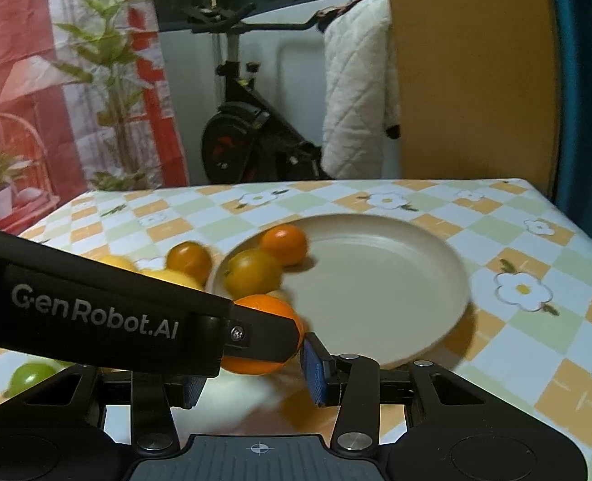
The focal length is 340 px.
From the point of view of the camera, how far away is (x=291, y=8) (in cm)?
120.5

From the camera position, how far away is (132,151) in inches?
41.55

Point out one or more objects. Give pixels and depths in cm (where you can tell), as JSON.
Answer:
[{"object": "exercise bike", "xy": [244, 126], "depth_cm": 126.4}, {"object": "green fruit", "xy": [30, 374]}]

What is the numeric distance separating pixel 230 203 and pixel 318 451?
441 mm

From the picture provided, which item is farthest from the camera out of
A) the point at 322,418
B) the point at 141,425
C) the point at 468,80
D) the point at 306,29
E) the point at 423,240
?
the point at 306,29

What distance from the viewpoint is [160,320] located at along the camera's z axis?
0.188ft

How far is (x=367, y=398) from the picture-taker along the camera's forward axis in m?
0.074

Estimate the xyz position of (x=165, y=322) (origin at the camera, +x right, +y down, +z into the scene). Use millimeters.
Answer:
(-24, 15, 58)

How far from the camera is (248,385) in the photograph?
0.634 feet

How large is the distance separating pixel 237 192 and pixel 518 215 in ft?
1.325

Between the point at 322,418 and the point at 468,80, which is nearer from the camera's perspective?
the point at 322,418

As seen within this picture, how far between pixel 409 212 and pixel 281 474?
1.226ft

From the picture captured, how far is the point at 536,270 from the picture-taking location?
0.258 m

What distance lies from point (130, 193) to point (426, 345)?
0.595 meters

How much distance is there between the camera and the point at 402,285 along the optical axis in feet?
0.841

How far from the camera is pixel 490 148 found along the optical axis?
1.702ft

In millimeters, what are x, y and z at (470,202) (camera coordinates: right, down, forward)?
(231, -52, 403)
